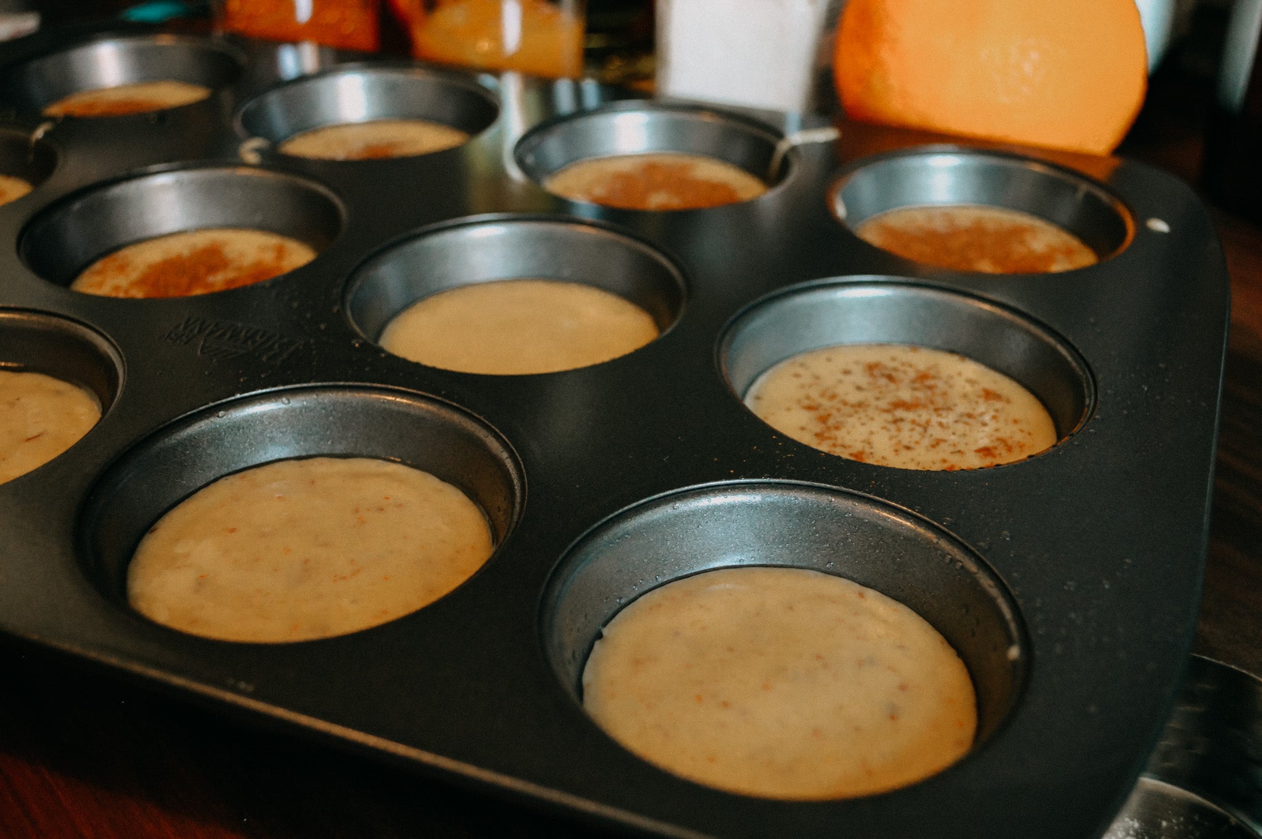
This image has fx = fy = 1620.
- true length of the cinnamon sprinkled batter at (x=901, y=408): 6 centimeters
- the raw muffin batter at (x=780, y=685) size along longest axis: 6 centimeters
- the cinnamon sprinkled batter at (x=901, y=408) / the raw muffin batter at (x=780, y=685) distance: 8 centimeters
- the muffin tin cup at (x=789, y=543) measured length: 7 centimeters
